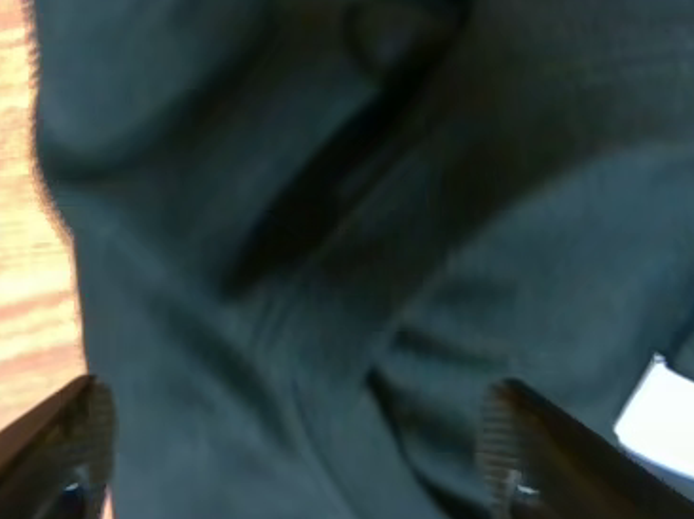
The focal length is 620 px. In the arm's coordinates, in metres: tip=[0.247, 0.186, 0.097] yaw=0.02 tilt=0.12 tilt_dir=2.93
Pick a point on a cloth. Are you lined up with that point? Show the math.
Cloth: pixel (442, 167)
Spot straight below the gripper: (336, 175)
Error right in the image ≈ 0.030 m
Error up in the image ≈ 0.005 m
Image right, in the arm's axes = (cos(yaw), sin(yaw)) = (cos(0.02), sin(0.02)) = (1.000, 0.020)
Image up, in the arm's axes = (-sin(yaw), cos(yaw)) = (-0.020, 1.000)
Move = error right × image right + error up × image up = 0.030 × (1.000, 0.020) + 0.005 × (-0.020, 1.000) = (0.030, 0.006) m
New position = tip + move = (0.247, 0.186) + (0.030, 0.006) = (0.277, 0.192) m
Distance to move = √(0.030² + 0.006²) = 0.031 m
Lined up (within 0.02 m)? 0.031 ≥ 0.02, so no
